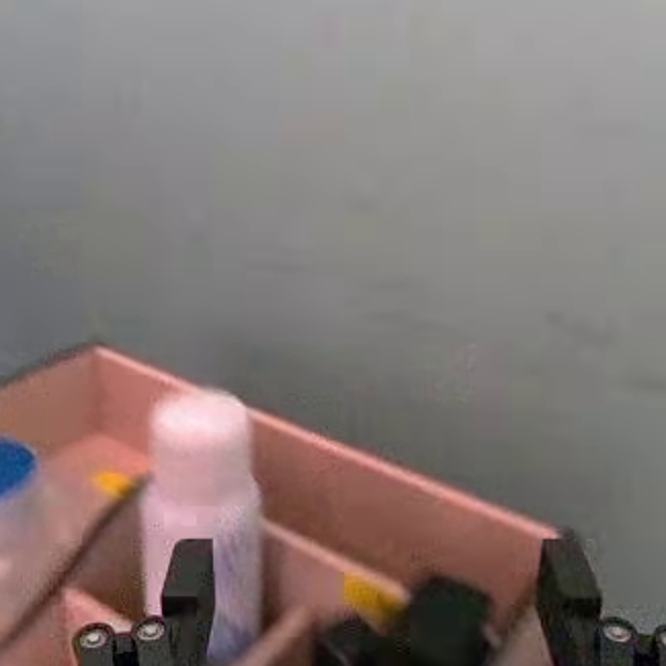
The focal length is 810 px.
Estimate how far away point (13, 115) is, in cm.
56.6
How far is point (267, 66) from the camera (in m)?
0.437
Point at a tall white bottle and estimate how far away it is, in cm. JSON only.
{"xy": [201, 494], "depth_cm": 27.7}
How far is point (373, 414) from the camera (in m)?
0.472
